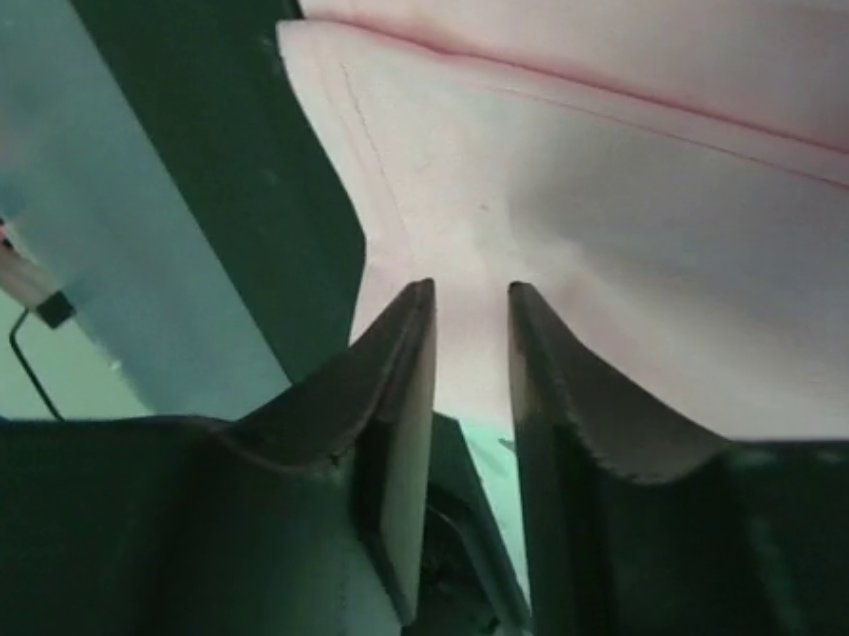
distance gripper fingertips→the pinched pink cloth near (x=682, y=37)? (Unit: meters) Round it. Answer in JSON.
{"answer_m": 0.07}

